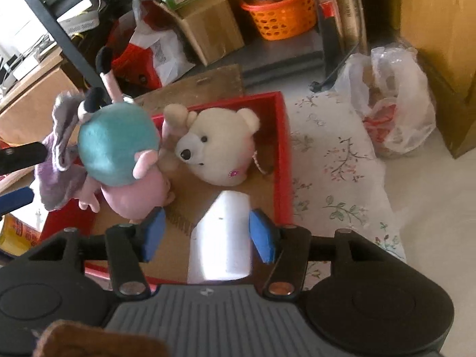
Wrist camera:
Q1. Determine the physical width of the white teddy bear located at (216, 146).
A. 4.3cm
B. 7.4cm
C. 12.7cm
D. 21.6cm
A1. B

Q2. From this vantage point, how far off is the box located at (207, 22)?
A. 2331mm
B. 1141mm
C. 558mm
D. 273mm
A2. C

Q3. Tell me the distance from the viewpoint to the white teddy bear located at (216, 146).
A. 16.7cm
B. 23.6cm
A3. B

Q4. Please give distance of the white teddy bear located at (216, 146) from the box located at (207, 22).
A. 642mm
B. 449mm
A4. B

